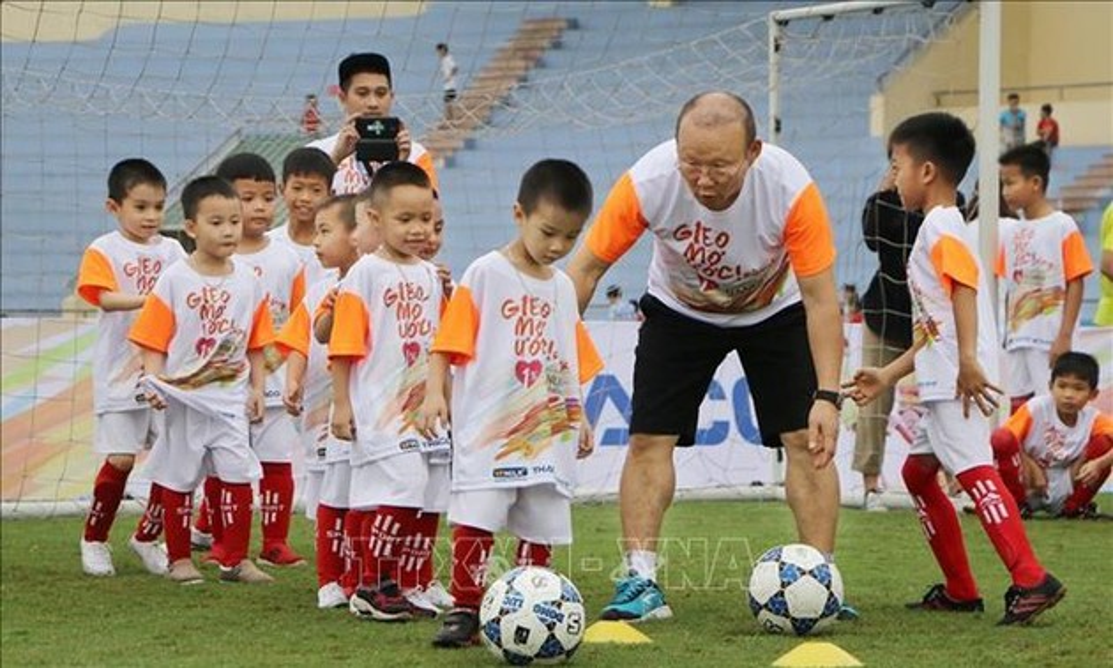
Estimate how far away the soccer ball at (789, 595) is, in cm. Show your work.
Edges: (746, 591), (844, 591)
Physical size ≈ 30.9 cm
Apparent size = 844 − 746 = 98 px
Focal length ≈ 2090 px
Distance from the camera = focal length × physical size / apparent size = 2090 × 30.9 / 98 = 659.0 cm
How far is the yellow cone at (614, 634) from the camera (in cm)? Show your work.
Edges: (584, 637), (652, 640)
Physical size ≈ 21.5 cm
Apparent size = √((652 − 584)² + (640 − 637)²) = 68 px
Distance from the camera = focal length × physical size / apparent size = 2090 × 21.5 / 68 = 660.8 cm
